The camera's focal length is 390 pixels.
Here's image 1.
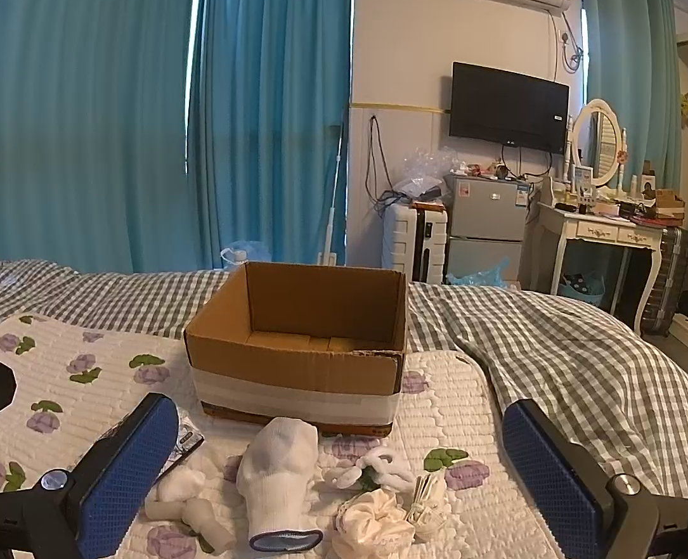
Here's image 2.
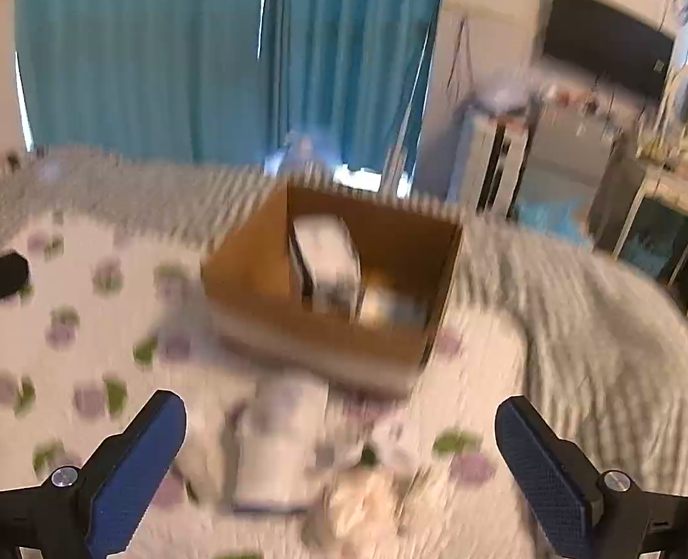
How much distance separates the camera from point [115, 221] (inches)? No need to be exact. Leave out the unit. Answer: 22
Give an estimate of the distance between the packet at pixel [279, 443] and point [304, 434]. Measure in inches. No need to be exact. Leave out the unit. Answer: 1
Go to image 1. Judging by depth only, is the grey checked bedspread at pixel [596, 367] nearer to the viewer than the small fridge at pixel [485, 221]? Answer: Yep.
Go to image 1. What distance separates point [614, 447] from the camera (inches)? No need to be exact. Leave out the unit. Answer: 12
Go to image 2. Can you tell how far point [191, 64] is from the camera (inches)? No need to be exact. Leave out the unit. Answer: 55
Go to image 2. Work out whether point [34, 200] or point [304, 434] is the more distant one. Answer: point [34, 200]
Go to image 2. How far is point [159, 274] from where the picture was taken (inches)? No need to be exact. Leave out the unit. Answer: 19
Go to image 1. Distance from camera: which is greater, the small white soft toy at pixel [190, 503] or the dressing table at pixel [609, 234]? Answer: dressing table
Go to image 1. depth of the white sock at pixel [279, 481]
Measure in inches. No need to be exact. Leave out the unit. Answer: 11
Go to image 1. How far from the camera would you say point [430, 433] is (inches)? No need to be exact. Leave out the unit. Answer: 16
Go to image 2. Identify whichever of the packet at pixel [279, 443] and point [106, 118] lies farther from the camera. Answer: point [106, 118]
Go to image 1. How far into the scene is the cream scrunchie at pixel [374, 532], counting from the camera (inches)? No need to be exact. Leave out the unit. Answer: 10
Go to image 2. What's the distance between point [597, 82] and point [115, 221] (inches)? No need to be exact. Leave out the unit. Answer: 84
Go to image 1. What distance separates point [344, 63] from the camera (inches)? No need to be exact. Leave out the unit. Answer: 80
